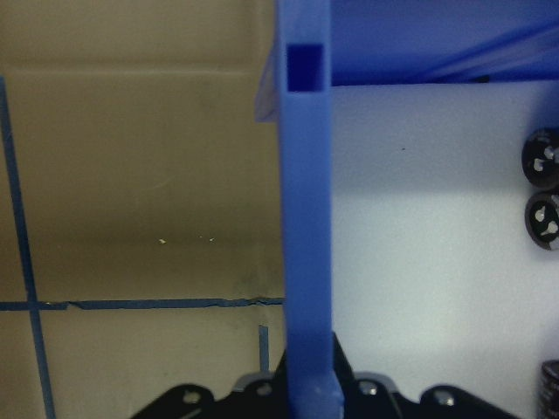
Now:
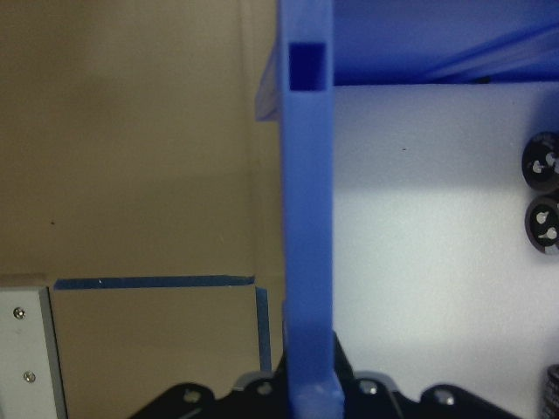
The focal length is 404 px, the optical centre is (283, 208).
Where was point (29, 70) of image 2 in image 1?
out of view
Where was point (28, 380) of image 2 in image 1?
out of view
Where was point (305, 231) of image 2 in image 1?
moved
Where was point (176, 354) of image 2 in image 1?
out of view
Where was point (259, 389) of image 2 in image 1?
on the gripper
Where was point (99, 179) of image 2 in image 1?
out of view
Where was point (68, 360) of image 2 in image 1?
out of view
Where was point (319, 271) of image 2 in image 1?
moved
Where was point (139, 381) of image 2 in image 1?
out of view
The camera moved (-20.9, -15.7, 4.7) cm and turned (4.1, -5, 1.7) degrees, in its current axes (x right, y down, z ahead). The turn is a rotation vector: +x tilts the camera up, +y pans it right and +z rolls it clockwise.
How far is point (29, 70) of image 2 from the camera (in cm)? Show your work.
Match in image 1: out of view, so can't triangulate
Depth ≈ 33.4 cm
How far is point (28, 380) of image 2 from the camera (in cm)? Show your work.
Match in image 1: out of view, so can't triangulate
Depth ≈ 37.1 cm
